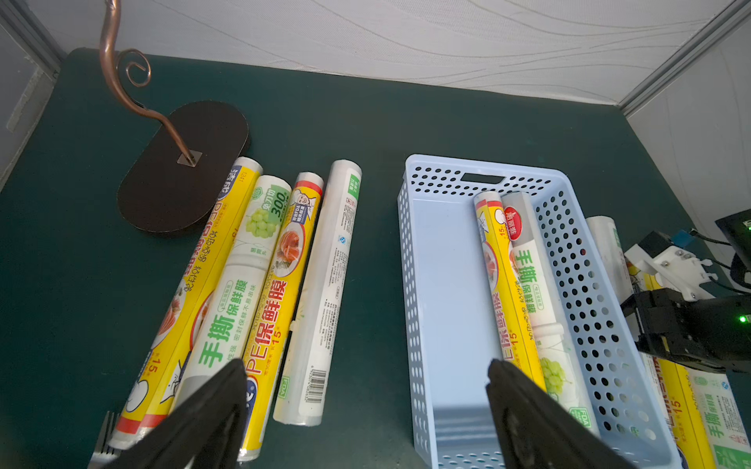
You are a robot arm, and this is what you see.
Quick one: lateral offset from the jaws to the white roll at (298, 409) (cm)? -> Left 7.0 centimeters
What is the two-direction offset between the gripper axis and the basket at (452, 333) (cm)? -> Right 10.8 centimeters, then down 18.7 centimeters
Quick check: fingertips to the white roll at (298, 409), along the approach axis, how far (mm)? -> 90 millimeters
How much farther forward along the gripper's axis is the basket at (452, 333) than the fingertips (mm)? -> 191 millimeters
